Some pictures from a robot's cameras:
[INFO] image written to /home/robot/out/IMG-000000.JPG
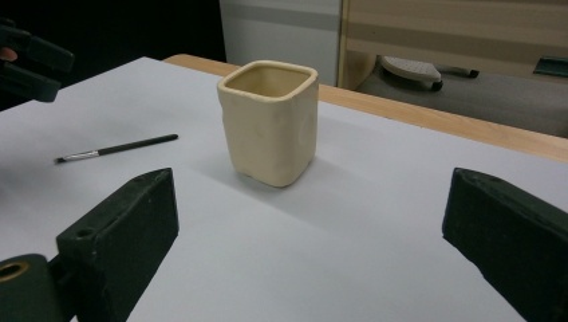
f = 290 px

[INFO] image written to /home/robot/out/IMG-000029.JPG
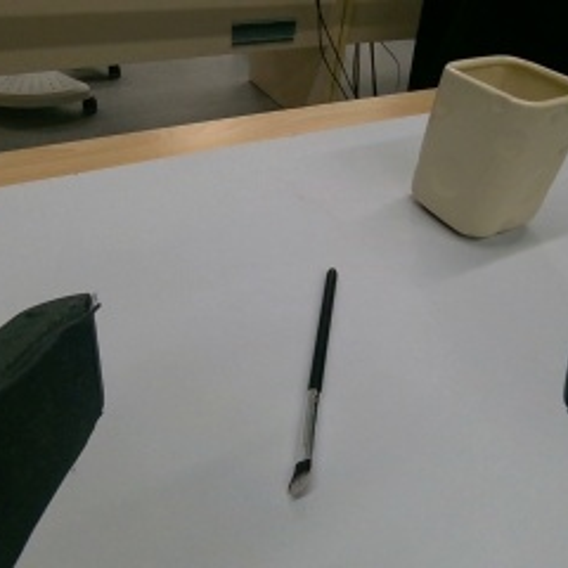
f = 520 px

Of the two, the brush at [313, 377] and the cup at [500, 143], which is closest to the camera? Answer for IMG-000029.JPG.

the brush

